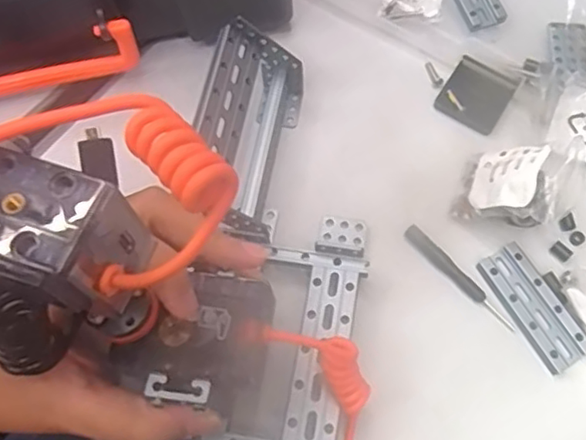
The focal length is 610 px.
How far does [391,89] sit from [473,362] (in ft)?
0.53

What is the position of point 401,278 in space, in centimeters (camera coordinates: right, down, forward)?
(5.6, 3.0, 31.7)

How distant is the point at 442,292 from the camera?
1.030ft

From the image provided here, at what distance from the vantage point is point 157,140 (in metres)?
0.15

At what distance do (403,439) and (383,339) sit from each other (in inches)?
1.81

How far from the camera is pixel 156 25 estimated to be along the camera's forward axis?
0.35 meters

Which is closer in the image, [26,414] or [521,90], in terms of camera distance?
[26,414]

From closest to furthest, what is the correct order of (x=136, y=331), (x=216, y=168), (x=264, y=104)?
(x=216, y=168)
(x=136, y=331)
(x=264, y=104)

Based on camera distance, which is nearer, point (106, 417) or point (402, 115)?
point (106, 417)

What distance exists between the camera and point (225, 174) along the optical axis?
0.491 feet

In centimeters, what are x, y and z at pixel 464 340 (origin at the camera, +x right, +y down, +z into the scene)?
(8.6, 6.0, 30.6)

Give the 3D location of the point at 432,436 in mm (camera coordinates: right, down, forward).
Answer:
(65, 100, 291)

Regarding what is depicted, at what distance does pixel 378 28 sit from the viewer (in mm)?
369

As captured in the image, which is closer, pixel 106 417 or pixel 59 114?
pixel 59 114

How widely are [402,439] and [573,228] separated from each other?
142 mm

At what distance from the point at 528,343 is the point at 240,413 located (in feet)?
0.47

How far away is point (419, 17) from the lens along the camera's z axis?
36.9 centimetres

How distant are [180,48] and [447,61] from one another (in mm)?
164

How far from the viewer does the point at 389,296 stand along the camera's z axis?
12.34 inches

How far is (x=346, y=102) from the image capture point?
0.36 m

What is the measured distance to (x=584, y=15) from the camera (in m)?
0.36

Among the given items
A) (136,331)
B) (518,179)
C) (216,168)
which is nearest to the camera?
(216,168)

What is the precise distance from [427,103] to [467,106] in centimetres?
2.4
